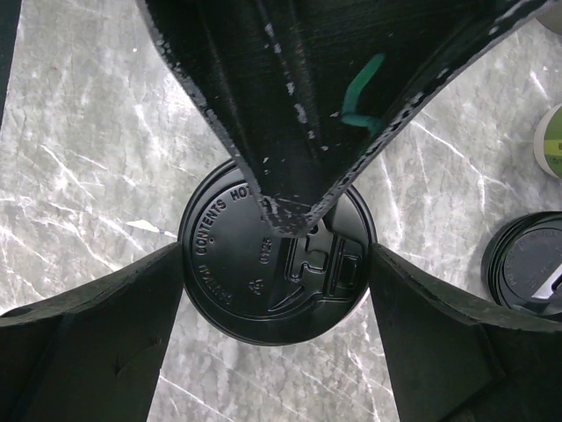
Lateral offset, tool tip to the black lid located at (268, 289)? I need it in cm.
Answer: left 0.3 cm
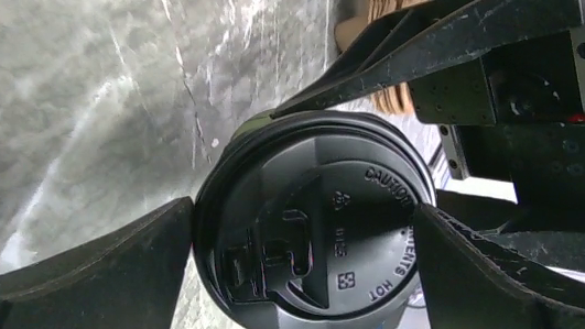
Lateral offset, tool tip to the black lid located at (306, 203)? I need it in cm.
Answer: right 0.2 cm
